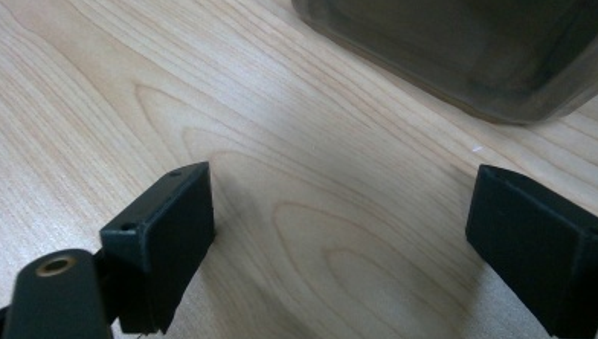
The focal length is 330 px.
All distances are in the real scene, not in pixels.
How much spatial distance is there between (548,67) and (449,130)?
1.35 inches

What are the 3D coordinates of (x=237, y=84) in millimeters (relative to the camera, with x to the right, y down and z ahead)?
(-24, -33, 130)

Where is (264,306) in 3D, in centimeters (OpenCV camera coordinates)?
(-1.0, 3.8, 9.2)

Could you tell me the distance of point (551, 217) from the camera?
63 millimetres

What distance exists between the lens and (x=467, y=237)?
0.100 meters

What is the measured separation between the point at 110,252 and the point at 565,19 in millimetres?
114

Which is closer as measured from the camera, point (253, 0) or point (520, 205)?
point (520, 205)

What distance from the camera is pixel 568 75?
9.2cm

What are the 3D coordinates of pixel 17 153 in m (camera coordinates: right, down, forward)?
(-0.099, -0.006, 0.118)

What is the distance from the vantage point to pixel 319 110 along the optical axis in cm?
12.3

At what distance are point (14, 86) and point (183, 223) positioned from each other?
11.4 centimetres

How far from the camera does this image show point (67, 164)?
4.55 inches

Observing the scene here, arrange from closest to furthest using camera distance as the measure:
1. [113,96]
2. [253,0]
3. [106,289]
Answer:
[106,289], [113,96], [253,0]

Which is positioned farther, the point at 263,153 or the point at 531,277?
the point at 263,153

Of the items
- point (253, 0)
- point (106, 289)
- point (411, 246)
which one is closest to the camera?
point (106, 289)

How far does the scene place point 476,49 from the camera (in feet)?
0.335

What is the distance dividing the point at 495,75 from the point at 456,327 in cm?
7.8

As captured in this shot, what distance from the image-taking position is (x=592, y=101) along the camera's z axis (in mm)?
122

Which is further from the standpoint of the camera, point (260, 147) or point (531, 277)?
point (260, 147)

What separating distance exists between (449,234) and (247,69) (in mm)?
96

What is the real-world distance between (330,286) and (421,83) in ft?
0.277

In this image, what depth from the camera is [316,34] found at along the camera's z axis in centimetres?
14.2

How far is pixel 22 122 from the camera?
0.124 metres
